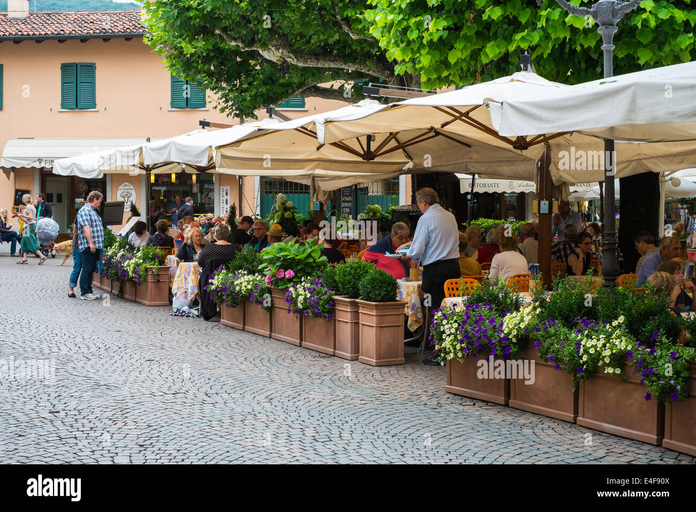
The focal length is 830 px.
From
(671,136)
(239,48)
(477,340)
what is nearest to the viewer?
(477,340)

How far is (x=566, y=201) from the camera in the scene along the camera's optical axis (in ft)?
49.6

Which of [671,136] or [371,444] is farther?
[671,136]

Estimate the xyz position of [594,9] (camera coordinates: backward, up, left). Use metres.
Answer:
(-8.30, 2.45, -2.45)

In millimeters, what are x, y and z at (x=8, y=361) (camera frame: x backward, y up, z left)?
(-8555, -1084, 3483)

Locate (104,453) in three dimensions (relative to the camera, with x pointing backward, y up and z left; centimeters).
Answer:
(-539, -127, 158)

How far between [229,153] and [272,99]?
27.1 feet

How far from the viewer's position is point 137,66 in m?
29.4

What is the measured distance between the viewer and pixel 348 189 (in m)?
24.5

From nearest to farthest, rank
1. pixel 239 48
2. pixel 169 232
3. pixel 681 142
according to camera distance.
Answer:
pixel 681 142 → pixel 169 232 → pixel 239 48

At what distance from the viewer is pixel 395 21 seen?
40.3ft

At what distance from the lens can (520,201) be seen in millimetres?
29641

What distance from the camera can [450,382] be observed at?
7289mm

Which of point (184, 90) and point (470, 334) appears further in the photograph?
point (184, 90)

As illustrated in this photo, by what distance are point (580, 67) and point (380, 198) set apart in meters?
16.9

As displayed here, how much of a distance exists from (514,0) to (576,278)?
4.99 metres

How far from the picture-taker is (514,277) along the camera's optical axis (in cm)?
899

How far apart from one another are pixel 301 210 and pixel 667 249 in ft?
68.4

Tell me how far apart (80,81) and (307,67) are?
13585 millimetres

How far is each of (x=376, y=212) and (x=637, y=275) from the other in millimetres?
11616

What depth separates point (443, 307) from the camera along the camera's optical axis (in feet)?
24.2

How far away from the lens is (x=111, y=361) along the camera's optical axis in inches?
342

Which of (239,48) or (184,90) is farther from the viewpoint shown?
(184,90)
